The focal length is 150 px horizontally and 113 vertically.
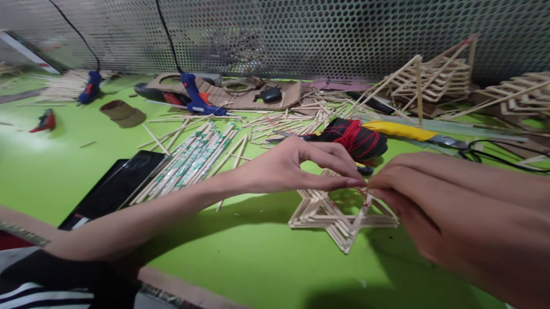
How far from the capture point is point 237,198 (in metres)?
0.238

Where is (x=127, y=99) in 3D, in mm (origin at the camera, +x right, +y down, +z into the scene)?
(-467, -230, 468)

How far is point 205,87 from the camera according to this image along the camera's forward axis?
405 mm

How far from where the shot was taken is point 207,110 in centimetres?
36.8

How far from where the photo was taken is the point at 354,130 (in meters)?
0.226

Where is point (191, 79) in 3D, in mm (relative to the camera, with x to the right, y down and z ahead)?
(-179, -213, 326)

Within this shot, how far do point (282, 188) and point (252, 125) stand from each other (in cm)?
25.9

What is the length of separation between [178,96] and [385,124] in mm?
462

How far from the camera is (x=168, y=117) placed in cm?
39.4

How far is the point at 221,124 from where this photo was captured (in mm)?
363

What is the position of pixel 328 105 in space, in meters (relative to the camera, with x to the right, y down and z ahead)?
(0.128, -0.154, 0.381)

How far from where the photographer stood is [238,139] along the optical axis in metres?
0.319

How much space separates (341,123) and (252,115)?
0.739 ft

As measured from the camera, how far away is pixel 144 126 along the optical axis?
0.373 metres

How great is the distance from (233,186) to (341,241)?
0.506ft

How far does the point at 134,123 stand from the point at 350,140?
1.627 ft

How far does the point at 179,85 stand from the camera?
14.09 inches
